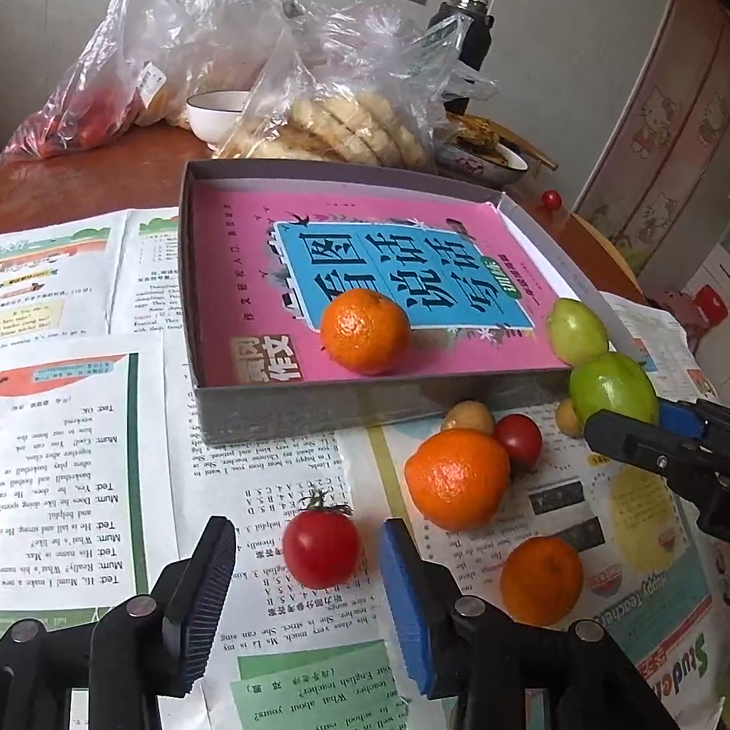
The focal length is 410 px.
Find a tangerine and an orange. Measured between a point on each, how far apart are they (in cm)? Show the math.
Tangerine: pixel (541, 584), depth ≈ 13.3 cm
Orange: pixel (456, 477), depth ≈ 14.7 cm
Offset across the image ≈ 5.6 cm
Depth offset = 14.7 - 13.3 = 1.4 cm
Straight-line distance = √(offset across the image² + depth offset²) = √(5.6² + 1.4²) = 5.8 cm
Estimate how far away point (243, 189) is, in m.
0.282
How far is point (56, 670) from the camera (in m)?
0.060
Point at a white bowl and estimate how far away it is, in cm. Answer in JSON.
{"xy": [213, 112], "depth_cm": 30.2}
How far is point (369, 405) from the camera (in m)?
0.174
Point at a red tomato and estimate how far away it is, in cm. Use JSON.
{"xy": [518, 434], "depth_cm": 17.7}
